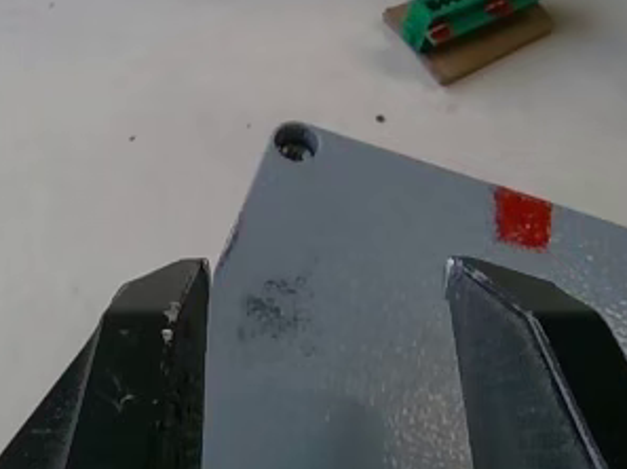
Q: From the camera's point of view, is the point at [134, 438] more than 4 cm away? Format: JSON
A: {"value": true}
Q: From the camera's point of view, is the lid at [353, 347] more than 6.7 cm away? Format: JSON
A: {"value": true}
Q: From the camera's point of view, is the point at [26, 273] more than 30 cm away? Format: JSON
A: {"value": false}
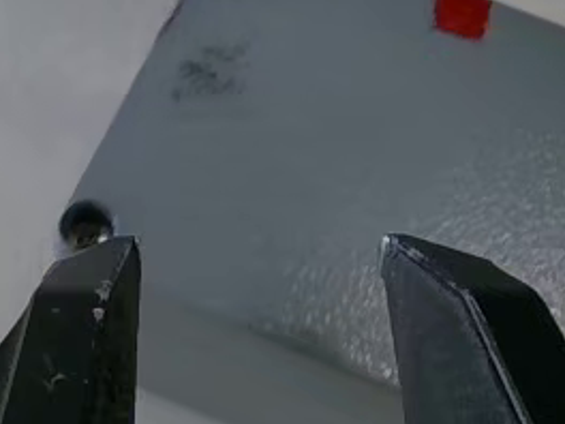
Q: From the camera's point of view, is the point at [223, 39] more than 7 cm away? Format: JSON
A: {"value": true}
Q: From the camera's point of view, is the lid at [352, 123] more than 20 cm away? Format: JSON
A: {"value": false}
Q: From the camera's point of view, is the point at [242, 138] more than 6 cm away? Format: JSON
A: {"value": true}
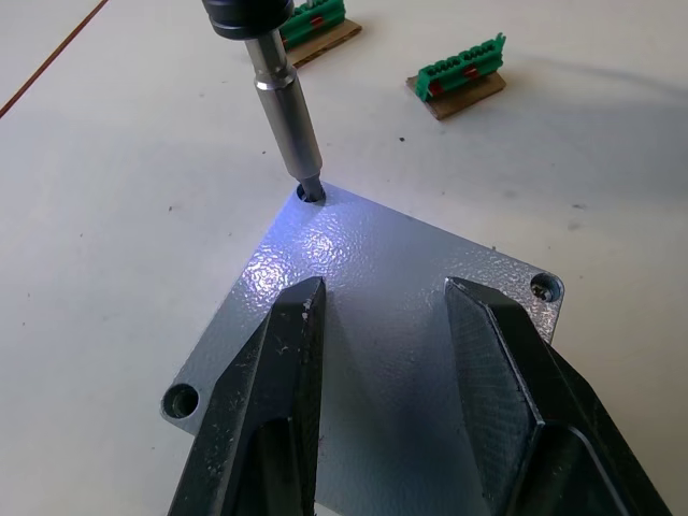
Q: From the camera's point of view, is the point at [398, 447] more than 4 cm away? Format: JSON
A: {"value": true}
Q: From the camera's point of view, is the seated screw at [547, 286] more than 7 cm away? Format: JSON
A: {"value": true}
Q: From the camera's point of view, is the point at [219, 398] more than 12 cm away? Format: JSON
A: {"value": false}
